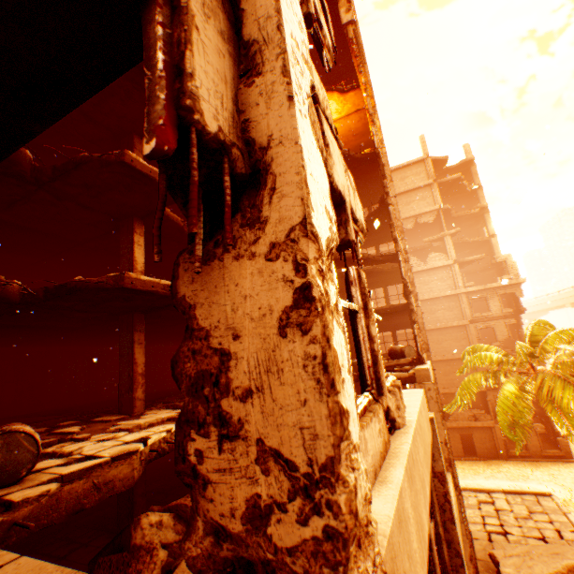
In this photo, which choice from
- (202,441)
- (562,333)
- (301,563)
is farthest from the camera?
(562,333)

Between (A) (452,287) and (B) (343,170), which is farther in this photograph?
(A) (452,287)

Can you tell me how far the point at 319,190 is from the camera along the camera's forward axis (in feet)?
3.62

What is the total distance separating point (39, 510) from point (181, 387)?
3.10 metres

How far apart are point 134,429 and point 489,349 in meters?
18.5

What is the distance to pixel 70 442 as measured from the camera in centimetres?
502

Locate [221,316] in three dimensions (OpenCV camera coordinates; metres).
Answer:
(-0.22, 0.10, 1.01)

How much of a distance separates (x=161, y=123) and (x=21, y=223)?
11204 mm

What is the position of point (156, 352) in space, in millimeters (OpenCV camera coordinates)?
(-7940, 4014, 18306)

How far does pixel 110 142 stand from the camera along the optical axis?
10389 millimetres

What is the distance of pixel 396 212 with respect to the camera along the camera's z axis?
621 inches

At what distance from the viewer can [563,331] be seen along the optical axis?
565 inches

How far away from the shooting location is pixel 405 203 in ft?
111

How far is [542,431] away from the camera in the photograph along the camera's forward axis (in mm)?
25437

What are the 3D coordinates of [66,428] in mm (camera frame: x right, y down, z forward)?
(-4814, 3086, 6527)

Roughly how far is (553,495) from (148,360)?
26419 mm

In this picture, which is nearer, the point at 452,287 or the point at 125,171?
the point at 125,171

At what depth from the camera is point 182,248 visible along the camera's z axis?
1215 centimetres

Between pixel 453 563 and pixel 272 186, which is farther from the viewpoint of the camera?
pixel 453 563

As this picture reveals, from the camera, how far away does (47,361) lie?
1311 centimetres

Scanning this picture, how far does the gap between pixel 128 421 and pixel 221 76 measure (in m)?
7.15

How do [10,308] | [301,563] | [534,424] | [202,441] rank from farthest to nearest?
[534,424], [10,308], [202,441], [301,563]

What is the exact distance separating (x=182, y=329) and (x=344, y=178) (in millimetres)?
11650
